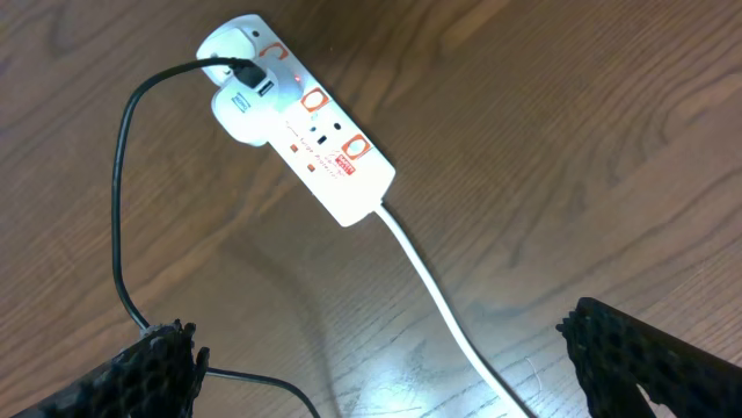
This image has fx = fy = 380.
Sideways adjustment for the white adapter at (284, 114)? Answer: The left-right offset of the white adapter at (284, 114) with respect to the end effector is 68 millimetres left.
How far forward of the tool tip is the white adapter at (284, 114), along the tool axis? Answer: The approach-axis offset between the TCP and the white adapter at (284, 114) is 234 millimetres.
